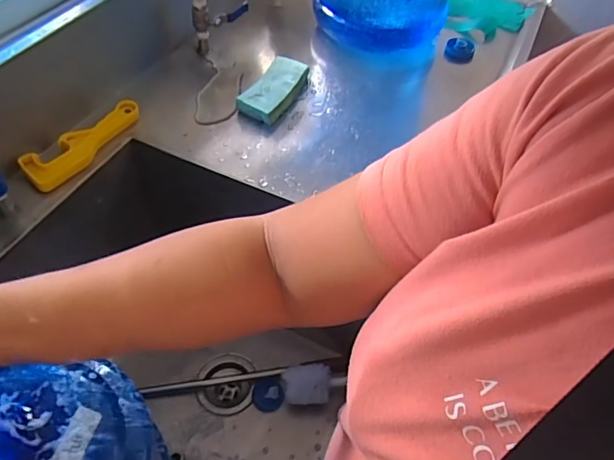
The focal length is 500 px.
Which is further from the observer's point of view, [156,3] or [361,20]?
[361,20]

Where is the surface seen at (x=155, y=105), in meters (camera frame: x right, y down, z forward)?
(-0.258, -0.213, 0.845)

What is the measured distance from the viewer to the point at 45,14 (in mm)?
762

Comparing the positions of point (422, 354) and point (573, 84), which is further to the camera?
point (422, 354)

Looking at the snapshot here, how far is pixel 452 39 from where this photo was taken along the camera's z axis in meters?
0.974

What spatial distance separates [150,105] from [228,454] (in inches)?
23.91

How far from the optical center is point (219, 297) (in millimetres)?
330

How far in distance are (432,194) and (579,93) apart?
81 mm

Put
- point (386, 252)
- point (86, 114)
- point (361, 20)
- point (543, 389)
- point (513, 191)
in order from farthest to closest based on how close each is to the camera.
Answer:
point (361, 20), point (86, 114), point (386, 252), point (513, 191), point (543, 389)

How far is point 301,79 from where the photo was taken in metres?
0.845

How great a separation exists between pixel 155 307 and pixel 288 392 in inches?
24.09

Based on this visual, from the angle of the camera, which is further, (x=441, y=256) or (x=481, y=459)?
(x=441, y=256)

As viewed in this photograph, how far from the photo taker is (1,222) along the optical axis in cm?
65.3

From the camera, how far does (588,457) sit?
0.585 feet

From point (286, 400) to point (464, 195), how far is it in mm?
732

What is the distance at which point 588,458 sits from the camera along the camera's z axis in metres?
0.178

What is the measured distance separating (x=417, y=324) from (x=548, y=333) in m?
0.063

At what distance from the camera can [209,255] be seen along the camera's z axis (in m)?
0.344

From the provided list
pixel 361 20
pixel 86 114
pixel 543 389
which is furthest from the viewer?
pixel 361 20

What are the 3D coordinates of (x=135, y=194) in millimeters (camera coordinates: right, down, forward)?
(-277, -58, 798)

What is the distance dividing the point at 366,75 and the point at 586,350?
793 millimetres

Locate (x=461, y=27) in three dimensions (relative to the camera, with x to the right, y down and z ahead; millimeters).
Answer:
(317, -416, 1016)

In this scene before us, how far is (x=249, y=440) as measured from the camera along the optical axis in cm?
85.8
